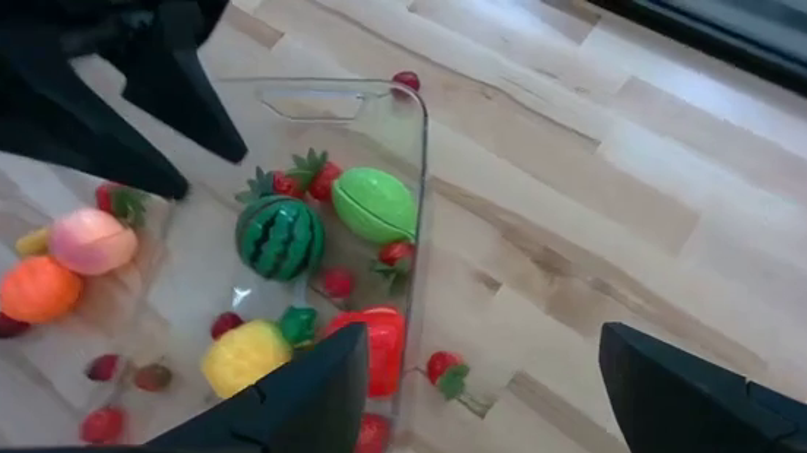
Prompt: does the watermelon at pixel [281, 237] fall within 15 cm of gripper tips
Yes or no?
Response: no

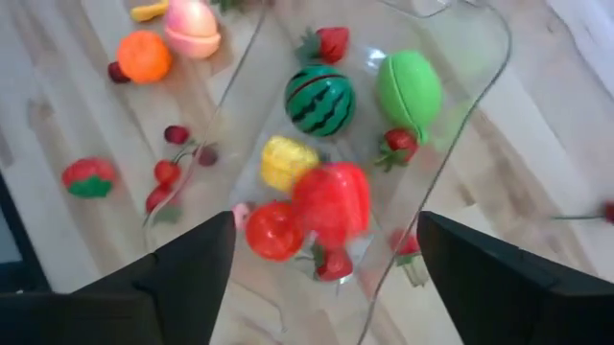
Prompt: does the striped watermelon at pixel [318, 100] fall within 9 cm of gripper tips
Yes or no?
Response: no

